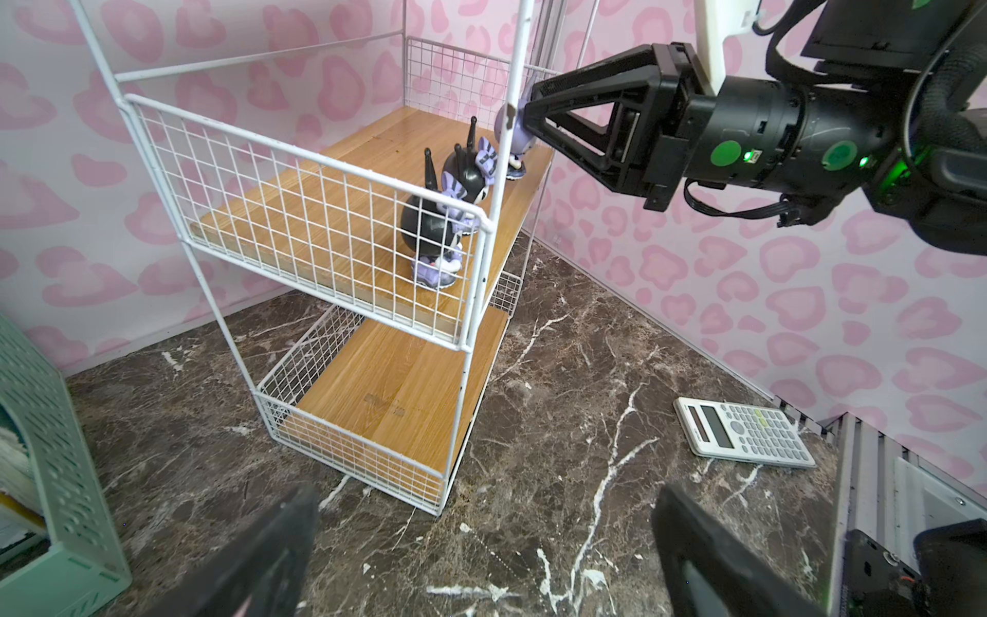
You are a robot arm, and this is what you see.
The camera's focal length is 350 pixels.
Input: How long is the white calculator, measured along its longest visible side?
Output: 17.3 centimeters.
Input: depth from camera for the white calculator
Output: 47.3 centimeters.
